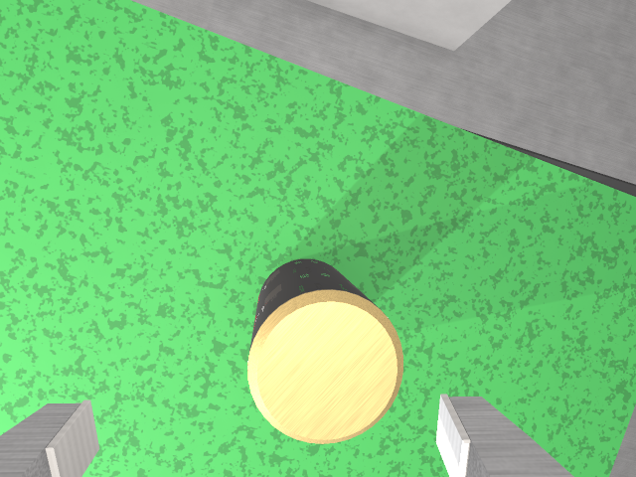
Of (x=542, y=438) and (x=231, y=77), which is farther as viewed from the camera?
(x=542, y=438)

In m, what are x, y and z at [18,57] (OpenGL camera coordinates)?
(-0.189, 0.114, -0.259)

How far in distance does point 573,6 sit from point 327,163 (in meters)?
0.999

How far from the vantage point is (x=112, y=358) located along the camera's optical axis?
27.7 centimetres

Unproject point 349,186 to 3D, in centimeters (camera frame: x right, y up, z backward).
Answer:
(2.2, 3.6, -28.7)

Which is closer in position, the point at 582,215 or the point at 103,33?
the point at 103,33

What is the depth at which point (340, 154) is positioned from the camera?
0.936 feet

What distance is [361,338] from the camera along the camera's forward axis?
169 millimetres

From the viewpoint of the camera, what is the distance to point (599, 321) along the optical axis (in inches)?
12.41

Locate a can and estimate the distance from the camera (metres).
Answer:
(321, 355), 0.168 metres

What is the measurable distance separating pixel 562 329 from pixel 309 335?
241 millimetres

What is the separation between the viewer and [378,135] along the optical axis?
287 mm

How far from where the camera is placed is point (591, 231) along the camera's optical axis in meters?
0.310

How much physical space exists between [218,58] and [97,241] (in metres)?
0.145

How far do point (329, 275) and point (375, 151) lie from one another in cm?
11.6

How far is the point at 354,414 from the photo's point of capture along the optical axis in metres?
0.171

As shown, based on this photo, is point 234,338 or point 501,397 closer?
point 234,338

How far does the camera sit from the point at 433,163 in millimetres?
293
